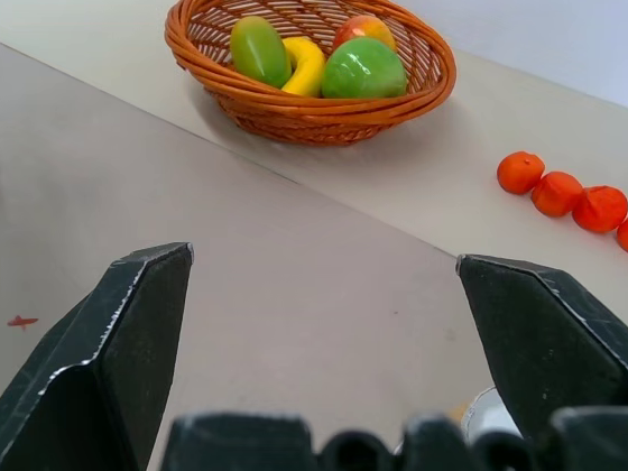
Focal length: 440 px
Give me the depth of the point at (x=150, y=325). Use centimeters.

7.2 centimeters

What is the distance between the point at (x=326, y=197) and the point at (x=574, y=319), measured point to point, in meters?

0.318 meters

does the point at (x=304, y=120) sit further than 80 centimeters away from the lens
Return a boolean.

false

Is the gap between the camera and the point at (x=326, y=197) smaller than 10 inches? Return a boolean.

false

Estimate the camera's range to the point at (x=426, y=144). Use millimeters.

463 millimeters

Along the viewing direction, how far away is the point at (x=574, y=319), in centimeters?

6.8 centimeters

